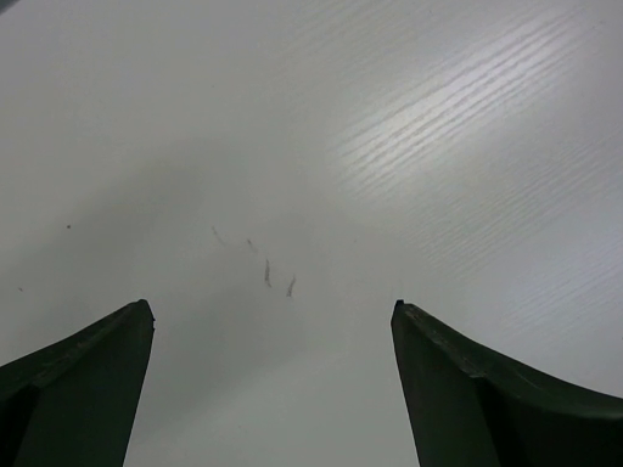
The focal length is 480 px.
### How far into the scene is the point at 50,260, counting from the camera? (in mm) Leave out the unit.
290

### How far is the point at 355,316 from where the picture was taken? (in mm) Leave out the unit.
302

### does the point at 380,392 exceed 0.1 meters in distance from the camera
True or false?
true

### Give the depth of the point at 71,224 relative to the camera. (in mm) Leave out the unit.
288

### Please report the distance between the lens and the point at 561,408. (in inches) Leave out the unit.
2.6

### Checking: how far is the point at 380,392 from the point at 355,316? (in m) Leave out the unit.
0.054

